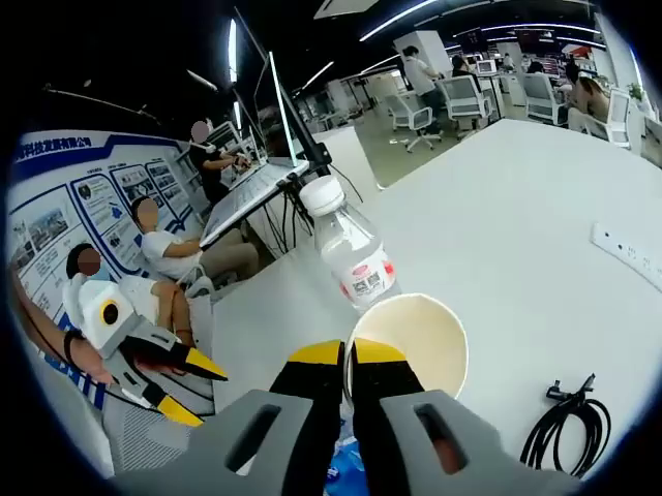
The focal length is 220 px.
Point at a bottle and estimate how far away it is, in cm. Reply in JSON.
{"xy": [348, 243], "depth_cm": 17.0}
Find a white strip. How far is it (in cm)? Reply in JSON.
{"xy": [332, 62], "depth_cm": 384.2}
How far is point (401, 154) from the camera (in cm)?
280.6
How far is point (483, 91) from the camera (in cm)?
177.9
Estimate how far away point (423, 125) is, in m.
2.40
